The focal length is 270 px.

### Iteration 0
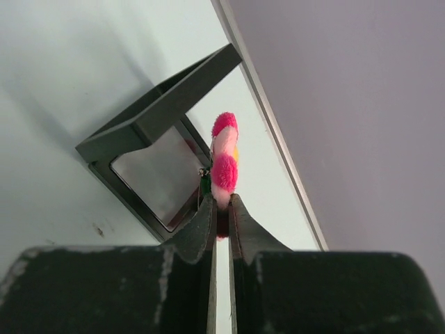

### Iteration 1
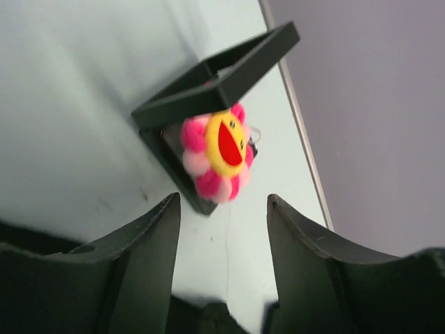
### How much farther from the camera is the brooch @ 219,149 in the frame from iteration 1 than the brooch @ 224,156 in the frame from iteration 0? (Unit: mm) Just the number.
27

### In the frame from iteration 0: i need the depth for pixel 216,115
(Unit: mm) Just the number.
213

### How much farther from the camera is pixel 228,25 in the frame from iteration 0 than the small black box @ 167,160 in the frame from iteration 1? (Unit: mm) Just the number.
98

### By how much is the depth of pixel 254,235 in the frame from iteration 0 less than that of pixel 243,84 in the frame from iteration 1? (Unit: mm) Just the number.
21

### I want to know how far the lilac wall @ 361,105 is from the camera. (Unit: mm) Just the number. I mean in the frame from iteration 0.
252

